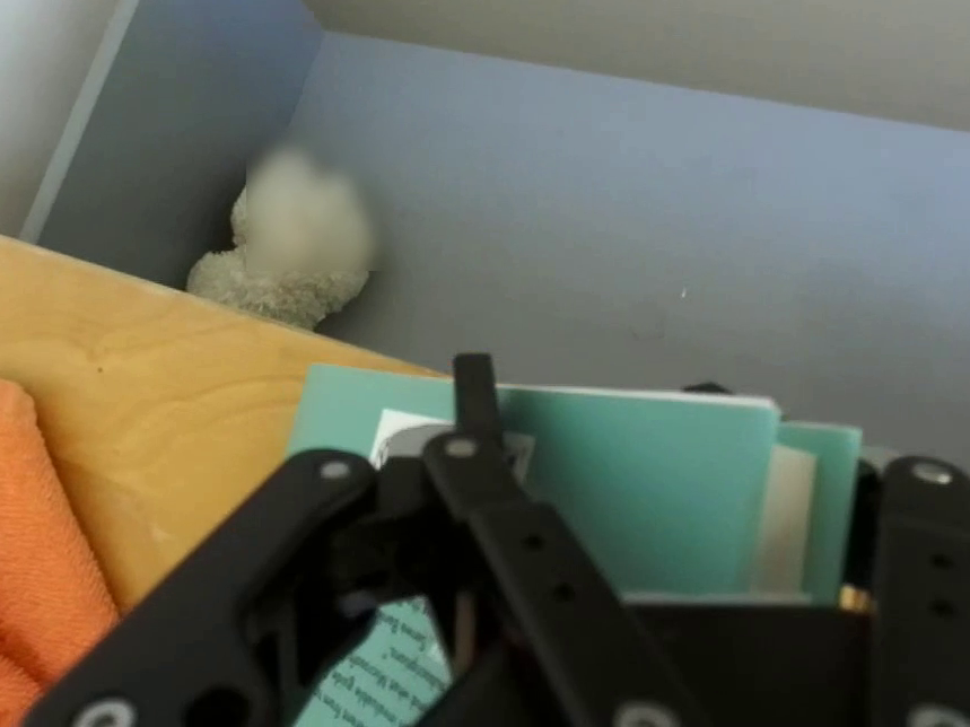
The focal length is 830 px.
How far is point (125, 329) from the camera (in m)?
0.29
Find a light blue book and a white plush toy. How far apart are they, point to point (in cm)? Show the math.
Light blue book: pixel (662, 448), depth ~ 14.2 cm
White plush toy: pixel (290, 273), depth ~ 46.2 cm
Offset across the image ~ 12.9 cm
Depth offset = 46.2 - 14.2 = 32.0 cm
Distance = sqrt(offset across the image**2 + depth offset**2) = sqrt(12.9**2 + 32.0**2) = 34.5 cm
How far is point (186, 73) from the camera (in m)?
0.47
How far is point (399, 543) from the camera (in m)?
0.12
